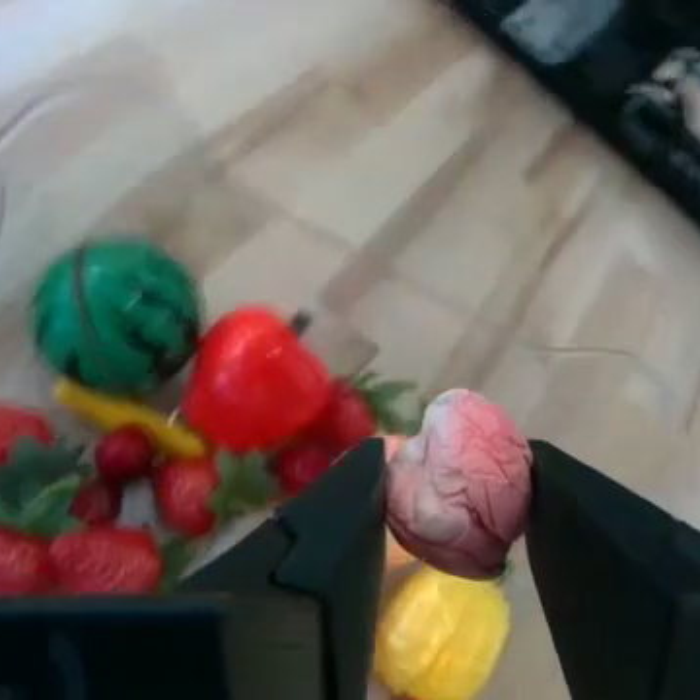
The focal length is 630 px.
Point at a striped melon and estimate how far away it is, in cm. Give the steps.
Pixel: (115, 300)
Endpoints: (117, 240), (117, 393)
Size in pixels = 393 - 240 = 153 px
Real size: about 5.7 cm
Distance = focal length * real size / size in pixels = 630 * 5.7 / 153 = 23.5 cm
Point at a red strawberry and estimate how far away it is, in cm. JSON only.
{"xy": [107, 557], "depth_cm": 20.9}
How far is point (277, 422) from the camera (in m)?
0.244
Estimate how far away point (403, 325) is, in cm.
34.2
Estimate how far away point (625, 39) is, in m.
0.439
